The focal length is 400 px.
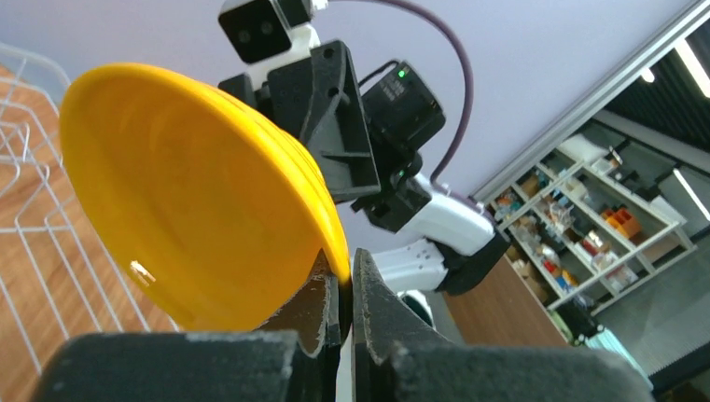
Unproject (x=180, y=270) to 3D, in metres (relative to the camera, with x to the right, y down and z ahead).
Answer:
(-0.082, 0.032, 0.187)

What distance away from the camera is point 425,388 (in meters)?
0.032

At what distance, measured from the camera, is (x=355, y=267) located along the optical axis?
11.9 cm

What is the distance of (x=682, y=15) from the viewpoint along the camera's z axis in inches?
26.75

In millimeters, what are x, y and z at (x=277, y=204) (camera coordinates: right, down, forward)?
(-32, 2, 164)

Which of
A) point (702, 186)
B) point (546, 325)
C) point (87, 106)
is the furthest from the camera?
point (702, 186)

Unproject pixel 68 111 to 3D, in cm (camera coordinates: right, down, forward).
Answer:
(-9.6, -3.0, 13.3)

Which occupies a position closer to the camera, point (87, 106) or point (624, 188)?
point (87, 106)

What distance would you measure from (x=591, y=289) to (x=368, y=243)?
4.312 metres

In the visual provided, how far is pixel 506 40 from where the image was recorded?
69.2 centimetres

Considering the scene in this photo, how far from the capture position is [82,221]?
0.497 meters

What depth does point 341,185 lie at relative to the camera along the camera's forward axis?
23.3 cm

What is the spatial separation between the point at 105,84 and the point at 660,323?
512.7 cm

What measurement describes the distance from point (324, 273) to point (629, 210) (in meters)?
5.242

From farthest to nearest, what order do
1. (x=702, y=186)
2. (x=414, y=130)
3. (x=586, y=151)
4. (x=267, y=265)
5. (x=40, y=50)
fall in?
(x=586, y=151) > (x=702, y=186) > (x=40, y=50) > (x=414, y=130) > (x=267, y=265)

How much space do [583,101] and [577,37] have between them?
0.112 m

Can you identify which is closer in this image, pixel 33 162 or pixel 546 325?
pixel 33 162

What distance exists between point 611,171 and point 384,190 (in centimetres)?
535.8

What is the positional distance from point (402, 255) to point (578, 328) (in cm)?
420.1

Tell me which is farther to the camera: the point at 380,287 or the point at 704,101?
the point at 704,101

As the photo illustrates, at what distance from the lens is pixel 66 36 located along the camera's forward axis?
63.8 cm

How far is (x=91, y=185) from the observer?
6.29 inches

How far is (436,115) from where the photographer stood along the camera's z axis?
33.7 centimetres
